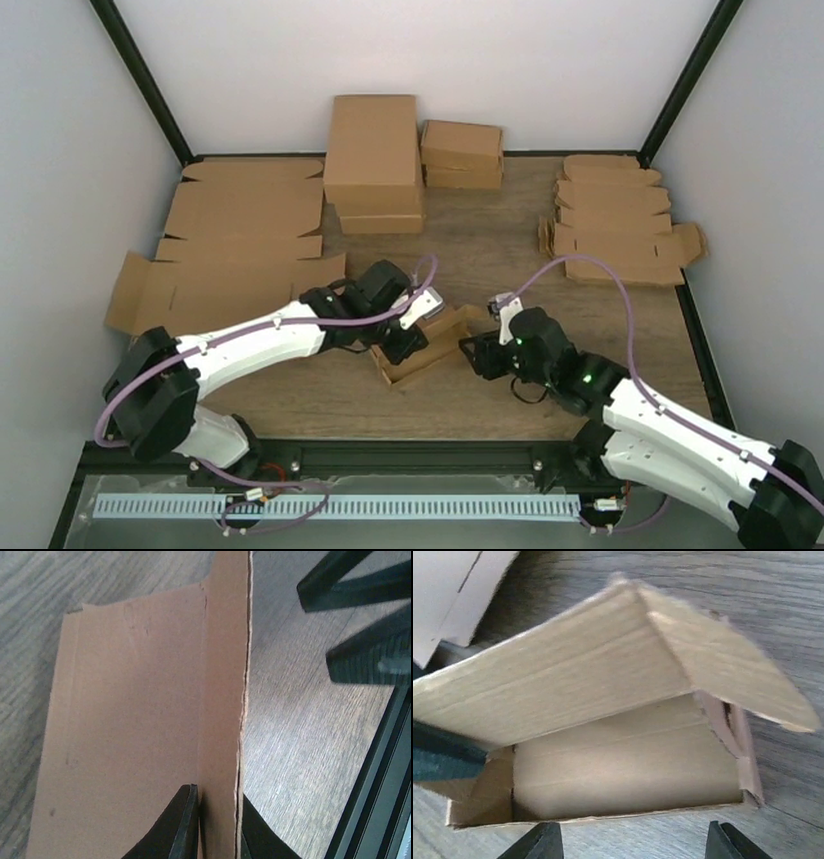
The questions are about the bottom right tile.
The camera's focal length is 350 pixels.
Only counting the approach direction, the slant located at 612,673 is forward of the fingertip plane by 0.010m.
